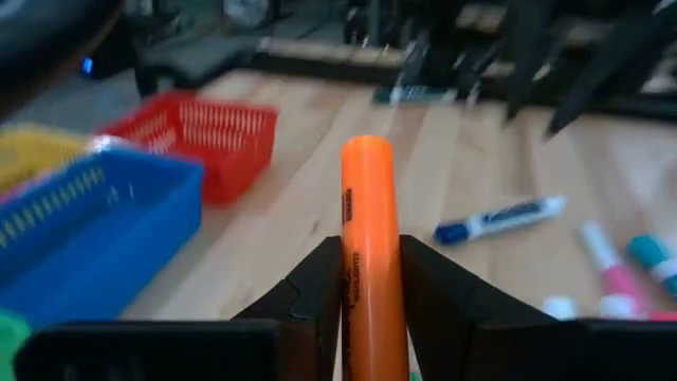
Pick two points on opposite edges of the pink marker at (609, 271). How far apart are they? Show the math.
True size: about 1.9 cm
Edge pixels: (601, 276), (624, 263)
Size in pixels = sqrt((624 - 601)^2 + (276 - 263)^2) = 26 px
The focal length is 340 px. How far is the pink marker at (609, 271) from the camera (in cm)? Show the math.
Distance from the camera = focal length * true size / size in pixels = 340 * 1.9 / 26 = 24.8 cm
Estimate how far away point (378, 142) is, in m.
0.112
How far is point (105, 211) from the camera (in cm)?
31.0
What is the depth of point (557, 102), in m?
0.466
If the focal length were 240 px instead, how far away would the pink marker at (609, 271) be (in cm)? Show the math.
Distance from the camera = focal length * true size / size in pixels = 240 * 1.9 / 26 = 17.5 cm
